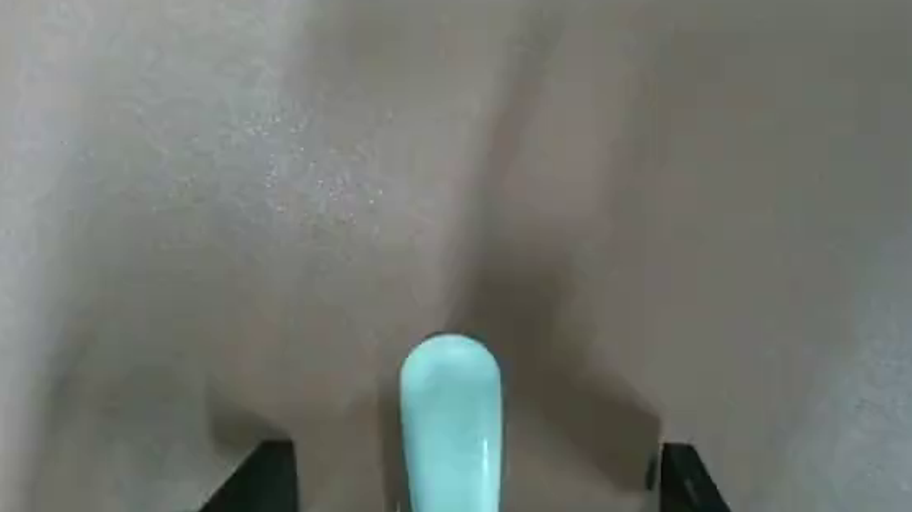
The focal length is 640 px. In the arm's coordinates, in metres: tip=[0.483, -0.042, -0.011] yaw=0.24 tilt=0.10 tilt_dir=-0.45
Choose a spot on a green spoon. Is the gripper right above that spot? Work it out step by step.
Green spoon: at (455, 478)
Going straight down, the gripper lands at: (482, 455)
Gap right in the picture ≈ -0.006 m
Gap up in the picture ≈ 0.004 m
Picture right, in the arm's axes = (cos(yaw), sin(yaw)) = (cos(0.24), sin(0.24)) = (0.971, 0.238)
Picture up, in the arm's axes = (-sin(yaw), cos(yaw)) = (-0.238, 0.971)
Move = gap right × picture right + gap up × picture up = -0.006 × (0.971, 0.238) + 0.004 × (-0.238, 0.971) = (-0.007, 0.002) m
New position = tip + move = (0.483, -0.042) + (-0.007, 0.002) = (0.476, -0.040) m
Length of the move = √((-0.007)² + 0.002²) = 0.007 m
Lined up (within 0.02 m)? 0.007 < 0.02, so yes
